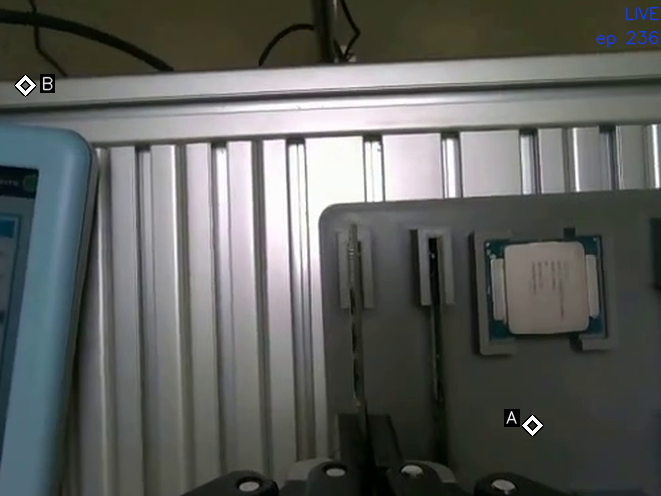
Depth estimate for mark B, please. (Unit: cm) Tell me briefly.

26.7 centimeters or so.

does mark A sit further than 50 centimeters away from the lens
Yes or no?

No

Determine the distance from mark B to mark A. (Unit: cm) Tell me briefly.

About 31.3 centimeters, straight-line.

